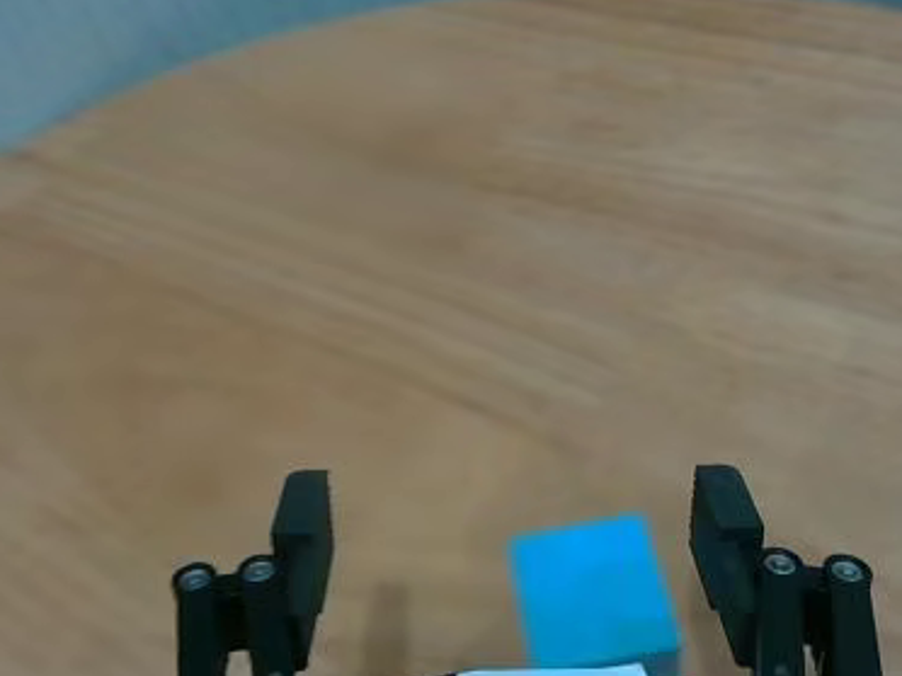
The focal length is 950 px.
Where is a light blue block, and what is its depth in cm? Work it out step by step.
Location: (595, 602)
Edges: (524, 622), (667, 595)
Size in the image = √((667 − 524)² + (622 − 595)²) = 146 px
True size ≈ 3.0 cm
Distance from the camera = focal length × true size ÷ size in the image = 950 × 3.0 ÷ 146 = 19.5 cm
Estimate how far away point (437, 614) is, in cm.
22.8
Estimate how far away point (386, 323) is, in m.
0.30
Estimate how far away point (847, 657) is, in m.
0.13
